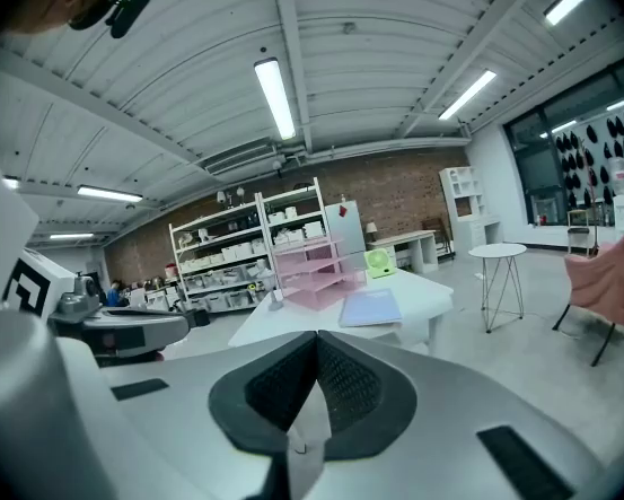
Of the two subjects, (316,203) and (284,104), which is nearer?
(284,104)

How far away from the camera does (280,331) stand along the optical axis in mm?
538

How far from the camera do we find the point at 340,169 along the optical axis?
125.20 inches

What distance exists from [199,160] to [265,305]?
2672mm

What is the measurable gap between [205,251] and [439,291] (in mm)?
3979

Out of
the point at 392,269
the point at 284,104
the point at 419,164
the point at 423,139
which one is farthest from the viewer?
the point at 419,164

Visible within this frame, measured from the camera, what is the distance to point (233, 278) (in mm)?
2793

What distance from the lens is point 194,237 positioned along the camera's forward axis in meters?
2.902

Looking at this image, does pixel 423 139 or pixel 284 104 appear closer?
pixel 284 104

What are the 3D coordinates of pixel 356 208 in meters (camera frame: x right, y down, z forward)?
(0.703, -0.670, 2.630)

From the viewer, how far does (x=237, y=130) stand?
2119mm

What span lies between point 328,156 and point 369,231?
5.300 feet

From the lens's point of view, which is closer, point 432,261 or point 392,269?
point 392,269

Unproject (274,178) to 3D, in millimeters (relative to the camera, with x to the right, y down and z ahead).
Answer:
(-766, -1452, 3290)

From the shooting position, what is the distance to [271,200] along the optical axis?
107.68 inches

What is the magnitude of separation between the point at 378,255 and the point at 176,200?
15.328 feet

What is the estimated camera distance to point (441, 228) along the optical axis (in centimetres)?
302.6

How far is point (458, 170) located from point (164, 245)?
709.6cm

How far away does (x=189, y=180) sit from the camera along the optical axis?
3034 millimetres

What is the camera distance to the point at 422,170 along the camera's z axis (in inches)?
118.97

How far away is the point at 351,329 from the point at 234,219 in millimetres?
3313

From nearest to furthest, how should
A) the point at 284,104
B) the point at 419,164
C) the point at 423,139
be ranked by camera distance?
the point at 284,104 → the point at 423,139 → the point at 419,164

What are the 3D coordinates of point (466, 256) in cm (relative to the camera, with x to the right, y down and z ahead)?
(306.8, 14.2, 267.4)
